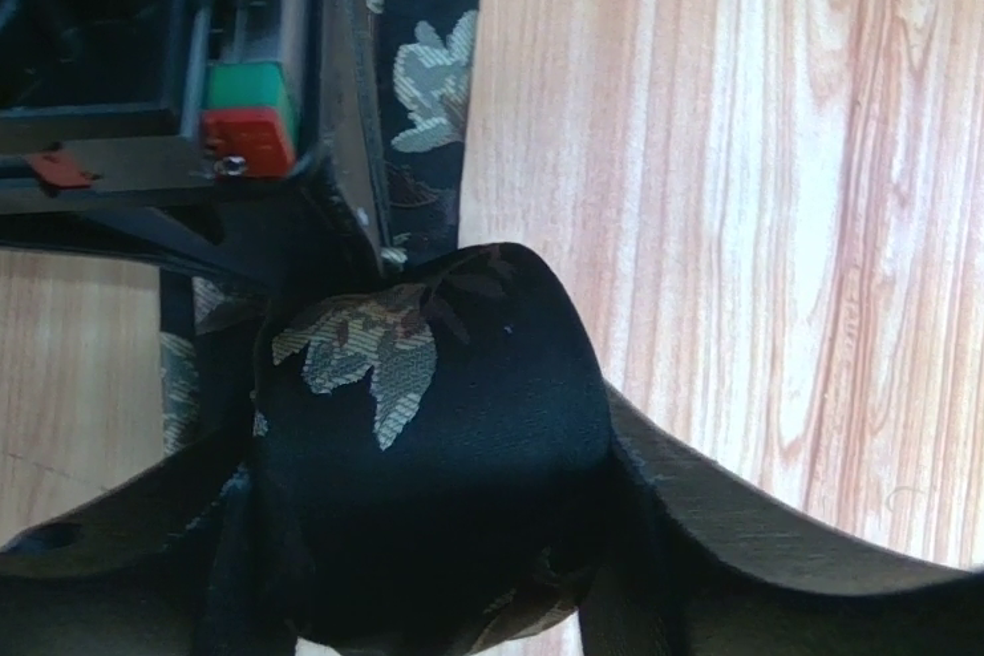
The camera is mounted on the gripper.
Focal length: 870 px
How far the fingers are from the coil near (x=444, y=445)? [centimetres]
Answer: roughly 5 cm
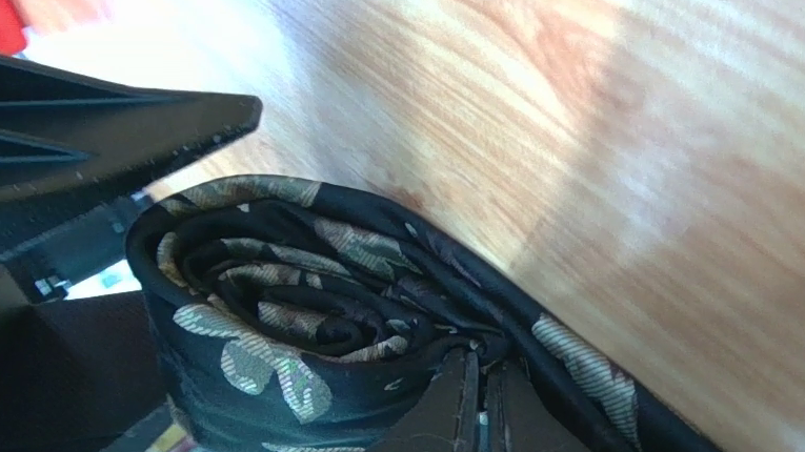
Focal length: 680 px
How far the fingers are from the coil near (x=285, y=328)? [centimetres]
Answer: roughly 4 cm
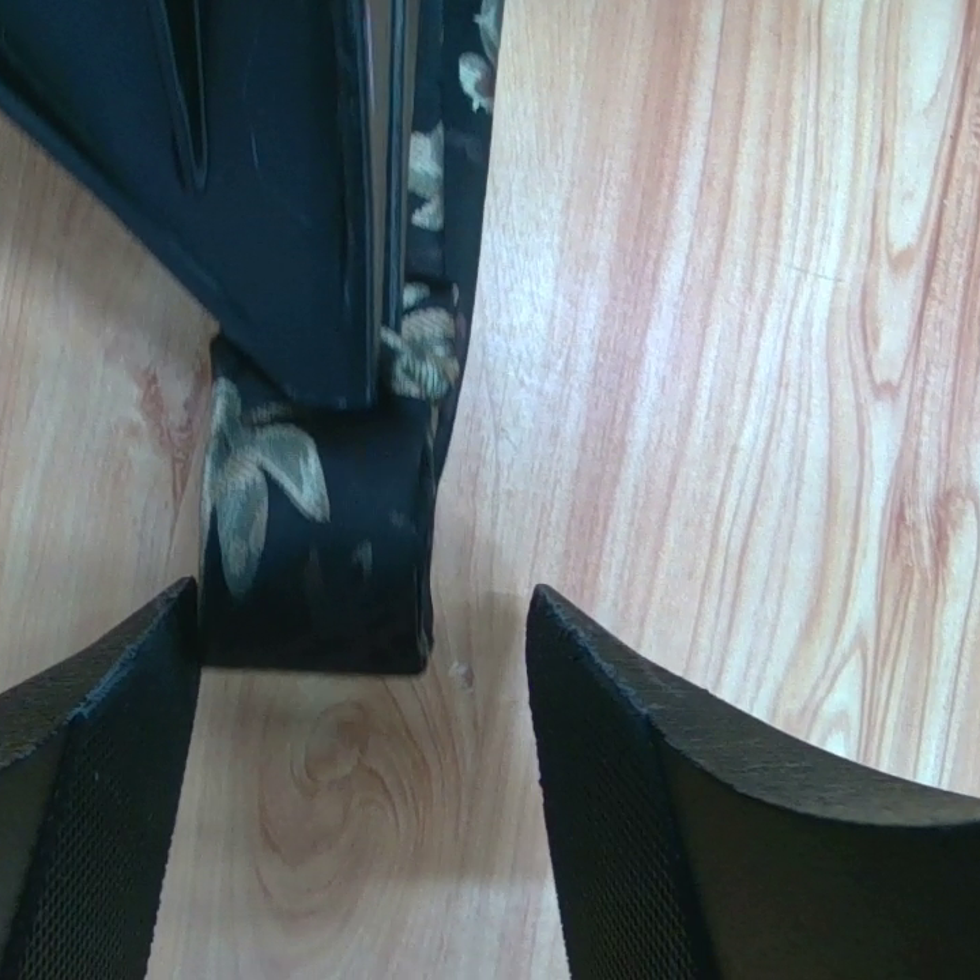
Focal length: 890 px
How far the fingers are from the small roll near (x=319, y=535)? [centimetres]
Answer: roughly 2 cm
